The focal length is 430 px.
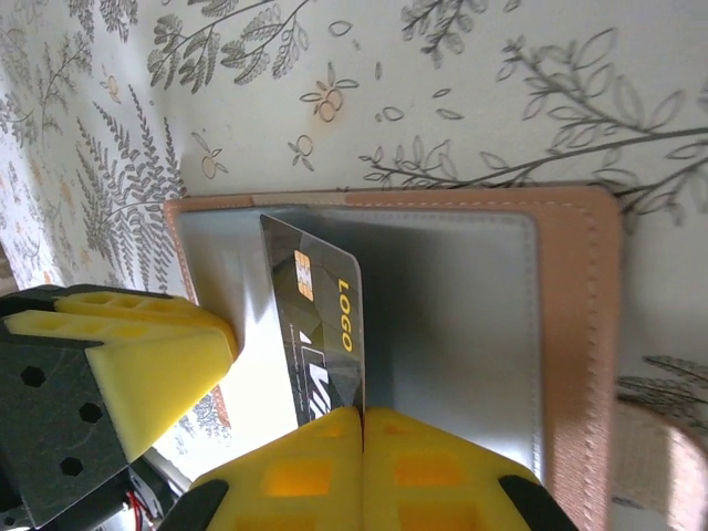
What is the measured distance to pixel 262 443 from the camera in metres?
0.190

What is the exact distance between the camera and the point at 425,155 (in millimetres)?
94

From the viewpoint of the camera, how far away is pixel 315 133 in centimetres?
11.3

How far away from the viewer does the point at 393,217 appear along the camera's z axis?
0.102m

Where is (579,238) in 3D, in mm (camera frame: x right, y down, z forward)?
(39, -5, 76)

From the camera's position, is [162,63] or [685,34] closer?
[685,34]

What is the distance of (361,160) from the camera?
10.6cm

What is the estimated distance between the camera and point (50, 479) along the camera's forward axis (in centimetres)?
12.0

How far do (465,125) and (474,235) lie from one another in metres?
0.022

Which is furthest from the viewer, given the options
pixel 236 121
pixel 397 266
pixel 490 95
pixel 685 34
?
pixel 236 121

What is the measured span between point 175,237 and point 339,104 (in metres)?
0.109

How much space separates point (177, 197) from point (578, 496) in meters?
0.166

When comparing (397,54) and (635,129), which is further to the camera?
(397,54)

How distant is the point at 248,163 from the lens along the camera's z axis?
136 millimetres

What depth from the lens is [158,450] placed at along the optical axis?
0.322 meters

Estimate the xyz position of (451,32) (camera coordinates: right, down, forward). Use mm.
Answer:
(18, -44, 81)

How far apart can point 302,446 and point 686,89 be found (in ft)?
0.265

